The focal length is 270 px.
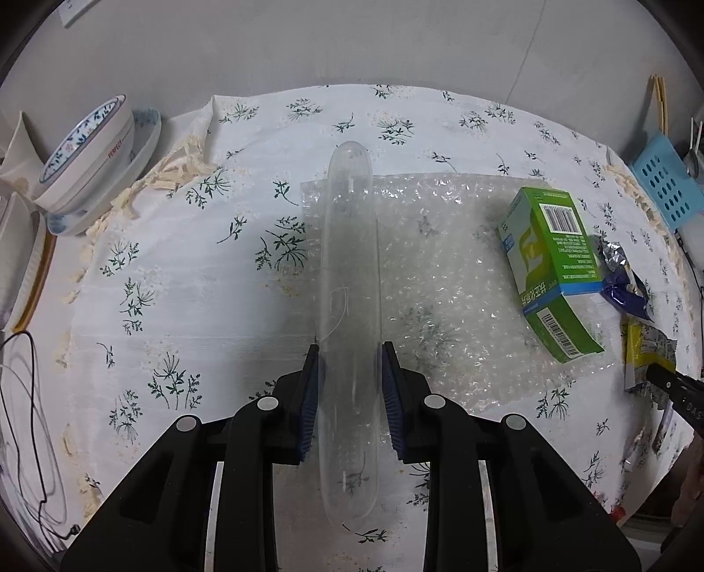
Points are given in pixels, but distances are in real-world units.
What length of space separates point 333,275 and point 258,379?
77 millimetres

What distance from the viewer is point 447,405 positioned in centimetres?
7.1

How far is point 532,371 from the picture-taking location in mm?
150

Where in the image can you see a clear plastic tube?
(350, 247)

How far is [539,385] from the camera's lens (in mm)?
146

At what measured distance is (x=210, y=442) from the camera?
62 millimetres

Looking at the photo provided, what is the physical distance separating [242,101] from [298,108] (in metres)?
0.077

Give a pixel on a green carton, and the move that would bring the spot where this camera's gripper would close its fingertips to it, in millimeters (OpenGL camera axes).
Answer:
(550,264), offset (114, 49, 9)

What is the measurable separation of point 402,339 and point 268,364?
0.268 feet

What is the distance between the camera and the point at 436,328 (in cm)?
16.1

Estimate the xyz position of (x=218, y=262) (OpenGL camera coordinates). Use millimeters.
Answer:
(-92, 19, -175)

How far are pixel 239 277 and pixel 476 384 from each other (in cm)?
16.8

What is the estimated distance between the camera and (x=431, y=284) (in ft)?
0.561

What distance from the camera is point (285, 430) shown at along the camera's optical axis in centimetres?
6.8

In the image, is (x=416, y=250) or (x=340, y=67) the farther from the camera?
(x=340, y=67)

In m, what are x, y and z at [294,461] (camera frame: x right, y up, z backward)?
(-0.015, -0.046, -0.061)

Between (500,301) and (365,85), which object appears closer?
(500,301)

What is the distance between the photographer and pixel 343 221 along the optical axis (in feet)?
0.582

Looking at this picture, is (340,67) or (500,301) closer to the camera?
(500,301)
